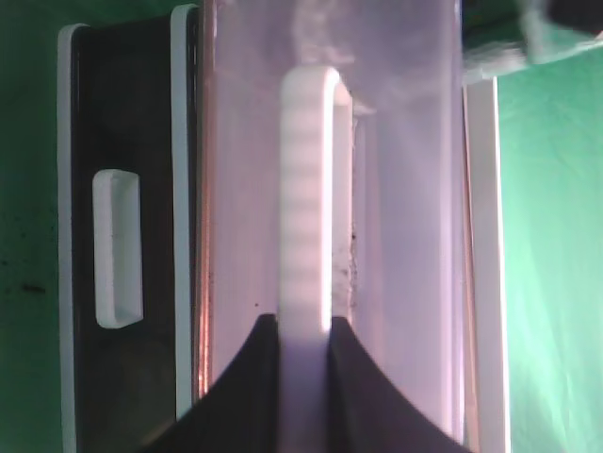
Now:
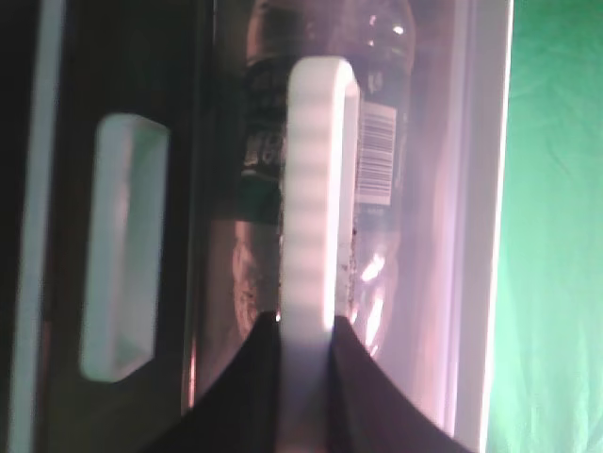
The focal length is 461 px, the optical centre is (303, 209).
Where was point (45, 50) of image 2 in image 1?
[176, 131]
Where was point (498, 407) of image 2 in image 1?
[537, 377]
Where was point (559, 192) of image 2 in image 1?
[570, 191]
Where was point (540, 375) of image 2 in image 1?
[571, 347]
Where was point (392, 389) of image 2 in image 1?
on the gripper
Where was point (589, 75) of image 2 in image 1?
[584, 89]
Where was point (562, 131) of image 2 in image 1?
[567, 139]
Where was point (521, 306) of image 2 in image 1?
[548, 289]
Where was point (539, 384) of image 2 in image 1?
[571, 355]
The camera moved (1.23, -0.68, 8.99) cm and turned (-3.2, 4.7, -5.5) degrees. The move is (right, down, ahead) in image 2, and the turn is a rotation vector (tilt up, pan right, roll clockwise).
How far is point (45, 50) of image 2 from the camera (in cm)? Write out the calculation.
In image 1: (176, 131)
Lens distortion: small
Corrected for the turn = (176, 131) rotated by (3.2, -4.7, 5.5) degrees = (142, 88)
Shift in x = 142 - 45 = 97 px
Pixels from centre = 142 - 303 = -161 px
Depth = (focal length * move right - pixels from centre * move ahead) / shift = (461 * 1.23 - (-161) * 8.99) / 97 = (567.03 - (-1447.39)) / 97 = 2014.42 / 97 = 20.8 cm
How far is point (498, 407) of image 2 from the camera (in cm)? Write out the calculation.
In image 1: (537, 377)
Lens distortion: small
Corrected for the turn = (537, 377) rotated by (3.2, -4.7, 5.5) degrees = (473, 362)
Shift in y = 362 - 407 = -45 px
Pixels from centre = 362 - 209 = 153 px
Depth = (focal length * move down - pixels from centre * move ahead) / shift = (461 * (-0.68) - 153 * 8.99) / (-45) = (-313.48 - 1375.47) / (-45) = -1688.95 / (-45) = 37.5 cm
